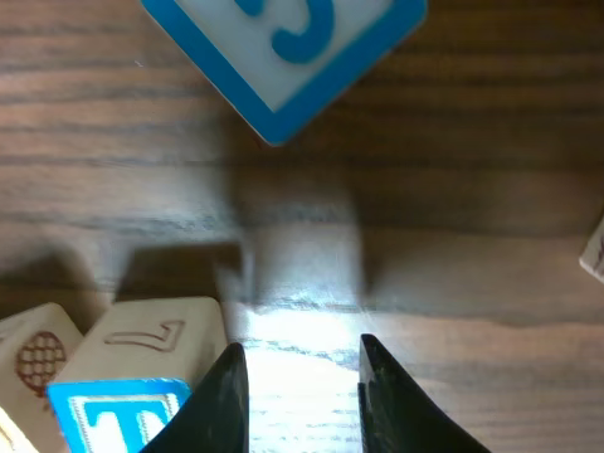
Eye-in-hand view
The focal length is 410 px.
Query: Find the real distance, not the image one, between the surface at x=550, y=30 and the surface at x=329, y=419.
Result: ~11.3 cm
Query: Need to know if the surface at x=190, y=139 is further from the camera than the surface at x=329, y=419.
Result: no
Query: Now find how far the surface at x=121, y=25 is from the surface at x=95, y=29.
Result: ~0.6 cm
Query: The surface at x=327, y=302 vs the surface at x=95, y=29: how much deeper into the scene is the first?
Result: ~2.3 cm
Query: How far away does the surface at x=121, y=25 sit from the point where this was shot?
Result: ~8.3 cm
